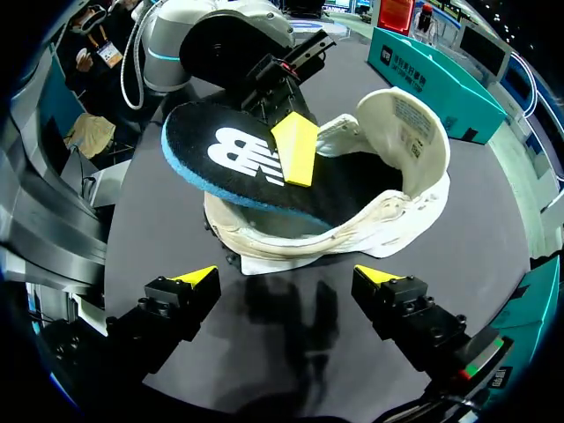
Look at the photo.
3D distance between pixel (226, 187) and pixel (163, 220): 211 millimeters
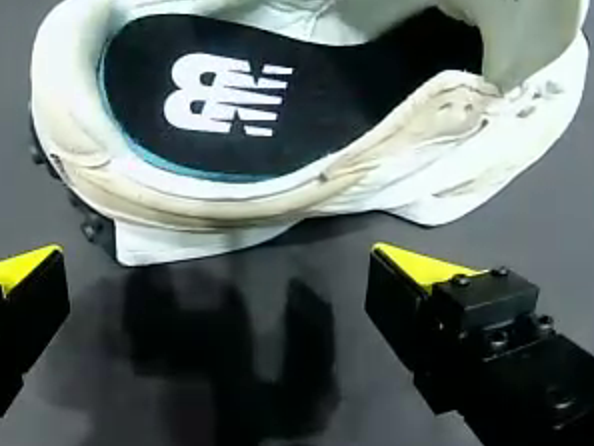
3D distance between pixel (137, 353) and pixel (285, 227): 93 millimeters
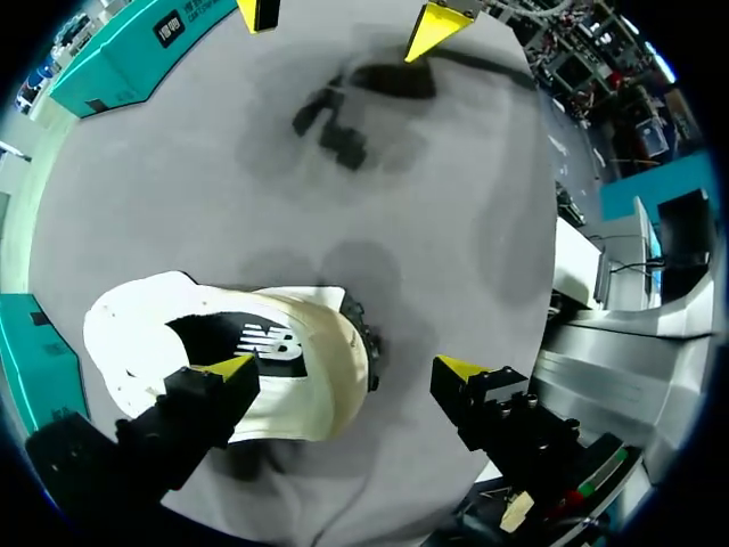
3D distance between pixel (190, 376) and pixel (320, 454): 202 millimeters
